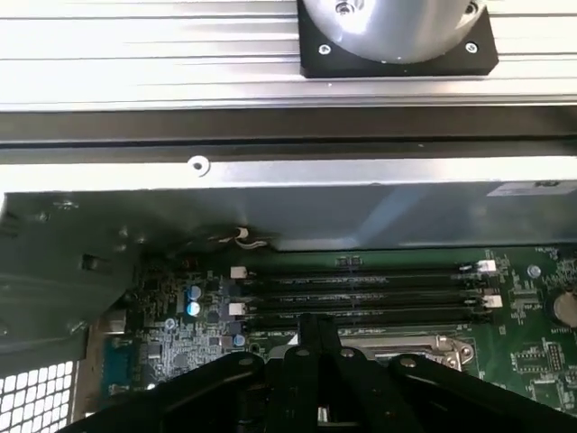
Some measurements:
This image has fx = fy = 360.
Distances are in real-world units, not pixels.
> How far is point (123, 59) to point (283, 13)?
13.4 cm
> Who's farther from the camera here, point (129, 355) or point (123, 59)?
point (123, 59)
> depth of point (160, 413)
8.3 cm
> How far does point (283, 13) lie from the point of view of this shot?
29.1 cm
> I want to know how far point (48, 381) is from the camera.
15.2 cm
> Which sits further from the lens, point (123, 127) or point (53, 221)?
point (53, 221)
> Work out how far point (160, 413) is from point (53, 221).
7.0 cm
